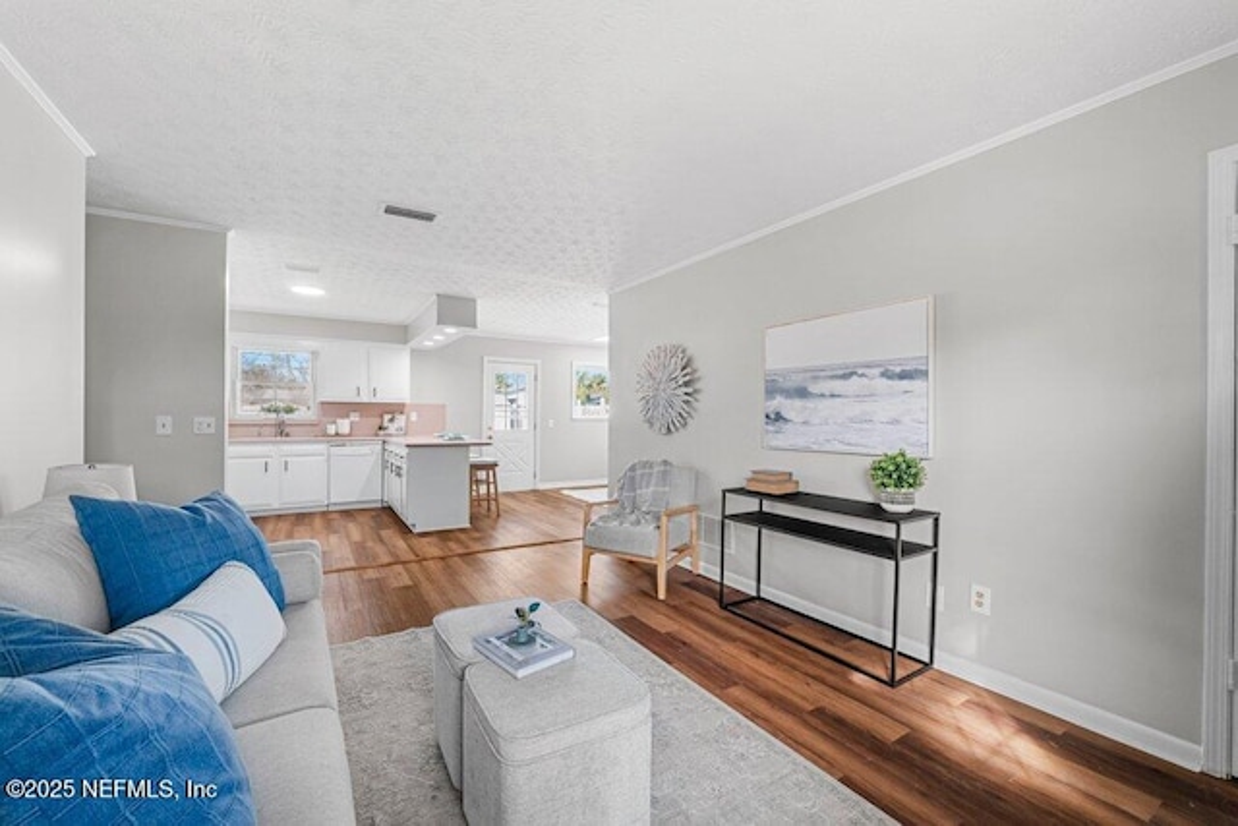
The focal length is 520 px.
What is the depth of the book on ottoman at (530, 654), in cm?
160.2
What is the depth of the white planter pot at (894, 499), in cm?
251.2
